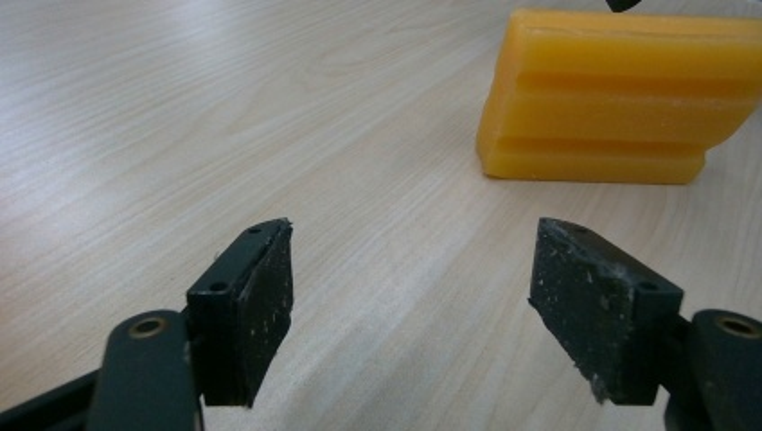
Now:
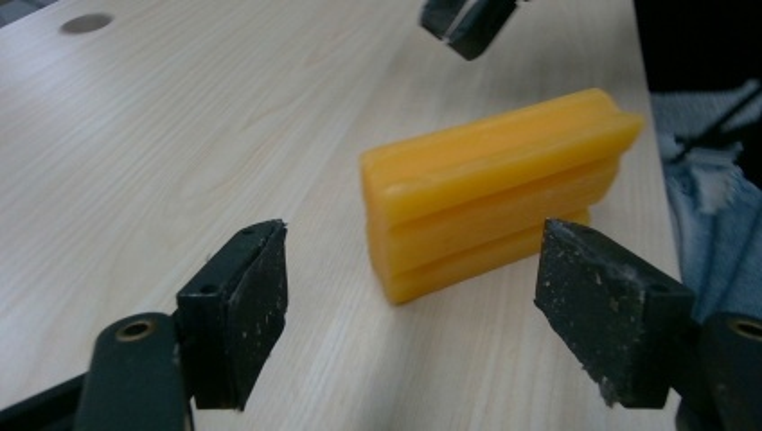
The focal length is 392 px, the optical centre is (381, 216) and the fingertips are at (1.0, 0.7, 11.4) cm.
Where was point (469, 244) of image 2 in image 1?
[580, 132]
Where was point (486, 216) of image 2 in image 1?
[607, 103]
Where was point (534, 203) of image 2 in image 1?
[658, 110]
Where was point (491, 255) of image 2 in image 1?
[593, 162]
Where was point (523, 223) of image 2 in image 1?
[638, 132]
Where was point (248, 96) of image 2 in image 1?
[396, 14]
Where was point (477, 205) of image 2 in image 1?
[604, 84]
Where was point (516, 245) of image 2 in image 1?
[617, 161]
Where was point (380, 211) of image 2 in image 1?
[516, 54]
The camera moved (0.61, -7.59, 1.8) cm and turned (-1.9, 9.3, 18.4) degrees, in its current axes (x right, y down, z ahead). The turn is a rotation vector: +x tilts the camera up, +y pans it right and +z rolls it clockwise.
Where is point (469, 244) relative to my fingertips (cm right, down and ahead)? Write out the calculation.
Same point in image 1: (580, 132)
Lens distortion: small
Corrected for the turn = (580, 132) rotated by (1.9, -9.3, -18.4) degrees = (472, 78)
Shift in y = 78 - 244 = -166 px
Pixels from centre = 78 - 216 = -138 px
Depth = (focal length · move down - pixels from centre · move ahead) / shift = (392 · (-7.59) - (-138) · 1.8) / (-166) = (-2975.28 - (-248.4)) / (-166) = -2726.88 / (-166) = 16.4 cm
Right of the camera = (x - centre x) · depth / focal length = (469 - 381) · 16.4 / 392 = 3.7 cm
Down from the camera = (y - centre y) · depth / focal length = (244 - 216) · 16.4 / 392 = 1.2 cm
Offset = (right, down, depth) - fingertips = (3.7, 1.2, 16.4) - (1.0, 0.7, 11.4) = (2.7, 0.5, 5.0) cm
Is that point where the fingertips would close? no
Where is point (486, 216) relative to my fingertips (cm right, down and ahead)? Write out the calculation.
Same point in image 1: (607, 103)
Lens distortion: small
Corrected for the turn = (607, 103) rotated by (1.9, -9.3, -18.4) degrees = (487, 45)
Shift in y = 45 - 216 = -171 px
Pixels from centre = 45 - 216 = -171 px
Depth = (focal length · move down - pixels from centre · move ahead) / shift = (392 · (-7.59) - (-171) · 1.8) / (-171) = (-2975.28 - (-307.8)) / (-171) = -2667.48 / (-171) = 15.6 cm
Right of the camera = (x - centre x) · depth / focal length = (486 - 381) · 15.6 / 392 = 4.2 cm
Down from the camera = (y - centre y) · depth / focal length = (216 - 216) · 15.6 / 392 = 0.0 cm
Offset = (right, down, depth) - fingertips = (4.2, 0.0, 15.6) - (1.0, 0.7, 11.4) = (3.2, -0.7, 4.2) cm
Is that point where the fingertips would close? no
